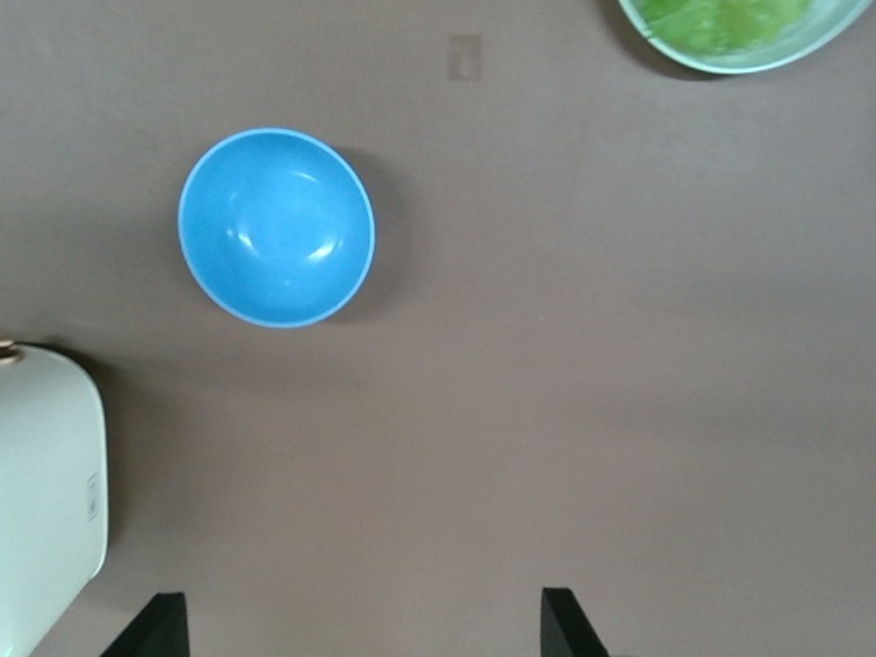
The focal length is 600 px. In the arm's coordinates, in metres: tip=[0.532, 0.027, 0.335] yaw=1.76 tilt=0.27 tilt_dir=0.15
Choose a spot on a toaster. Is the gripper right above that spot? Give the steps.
Toaster: at (0, 525)
Where the gripper would land: (395, 305)
Error right in the picture ≈ -0.250 m
Error up in the picture ≈ -0.101 m
Picture right, in the arm's axes = (cos(yaw), sin(yaw)) = (cos(1.76), sin(1.76)) = (-0.188, 0.982)
Picture up, in the arm's axes = (-sin(yaw), cos(yaw)) = (-0.982, -0.188)
Move = error right × picture right + error up × picture up = -0.250 × (-0.188, 0.982) + (-0.101) × (-0.982, -0.188) = (0.146, -0.227) m
Goal = tip + move = (0.532, 0.027) + (0.146, -0.227) = (0.678, -0.200) m
Length of the move = √(0.146² + (-0.227)²) = 0.270 m
Lined up (within 0.02 m)? 0.270 ≥ 0.02, so no
